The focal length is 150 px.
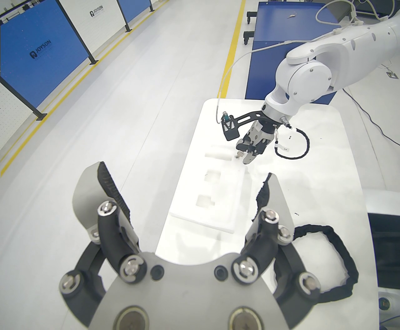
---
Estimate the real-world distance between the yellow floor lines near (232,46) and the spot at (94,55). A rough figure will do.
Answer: 2.6 m
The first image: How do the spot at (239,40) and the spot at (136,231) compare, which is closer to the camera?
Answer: the spot at (136,231)
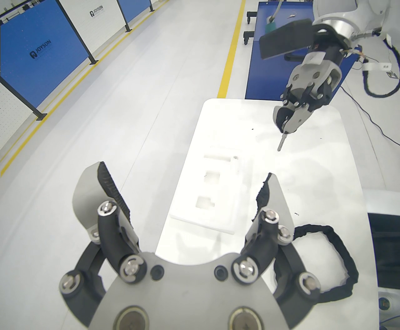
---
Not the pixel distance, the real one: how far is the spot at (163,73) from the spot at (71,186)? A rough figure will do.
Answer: 1.8 m
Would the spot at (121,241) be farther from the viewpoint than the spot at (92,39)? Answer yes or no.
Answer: no
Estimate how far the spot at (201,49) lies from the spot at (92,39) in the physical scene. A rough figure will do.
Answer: 2.1 m
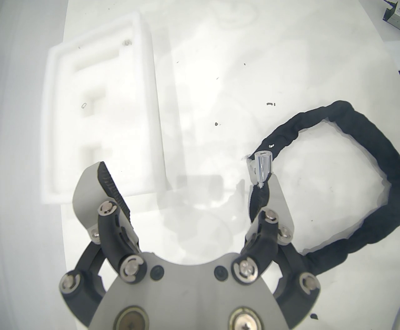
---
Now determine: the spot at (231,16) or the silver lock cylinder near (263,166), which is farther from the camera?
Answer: the spot at (231,16)
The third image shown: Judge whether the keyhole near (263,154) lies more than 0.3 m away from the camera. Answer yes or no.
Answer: no
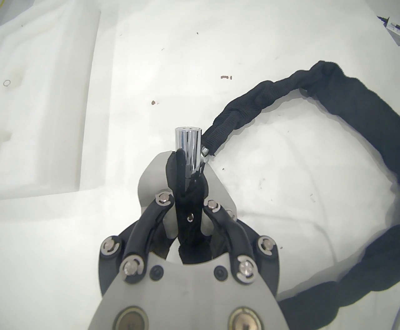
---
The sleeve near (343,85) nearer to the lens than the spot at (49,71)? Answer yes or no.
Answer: yes
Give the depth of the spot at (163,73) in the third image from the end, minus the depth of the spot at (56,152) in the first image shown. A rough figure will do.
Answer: 0.4 m
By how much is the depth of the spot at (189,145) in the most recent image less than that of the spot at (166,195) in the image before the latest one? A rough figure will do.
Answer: 0.1 m
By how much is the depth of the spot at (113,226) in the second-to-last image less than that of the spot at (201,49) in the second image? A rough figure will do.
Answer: 2.2 m
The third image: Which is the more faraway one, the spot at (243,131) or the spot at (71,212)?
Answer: the spot at (71,212)
